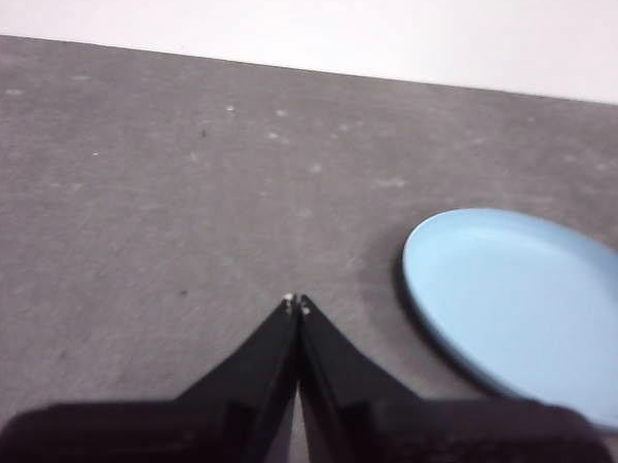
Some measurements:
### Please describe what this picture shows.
A light blue plate rests on a speckled grey-brown surface in front of a pale background, with the dark fingers of a gripper visible at the bottom edge.

### Please report the distance between the fingertips and the plate at column 520, row 303. Give it in m.
0.27 meters

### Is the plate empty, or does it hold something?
The visible part of the plate is empty.

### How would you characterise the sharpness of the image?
Somewhat soft and blurry.

